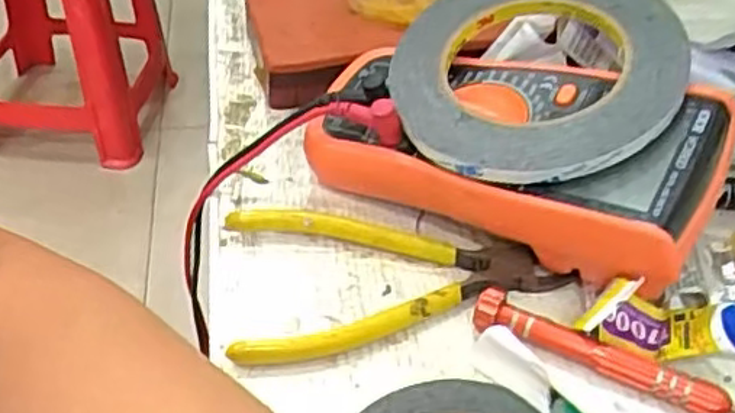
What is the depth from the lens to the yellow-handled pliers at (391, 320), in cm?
38.7
